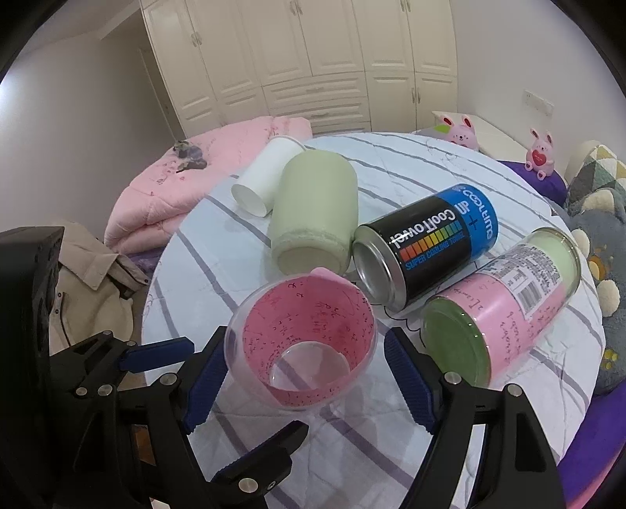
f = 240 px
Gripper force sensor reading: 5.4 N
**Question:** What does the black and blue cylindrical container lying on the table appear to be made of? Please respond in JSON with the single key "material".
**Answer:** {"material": "metal"}

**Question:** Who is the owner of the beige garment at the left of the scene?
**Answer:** The photo cannot tell.

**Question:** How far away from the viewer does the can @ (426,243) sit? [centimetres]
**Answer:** ~13.3 cm

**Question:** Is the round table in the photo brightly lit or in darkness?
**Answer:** The table is brightly lit and its contents are clearly visible.

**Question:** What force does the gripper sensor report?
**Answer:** 5.4 N

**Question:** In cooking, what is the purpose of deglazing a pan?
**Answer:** To loosen browned bits for sauce.

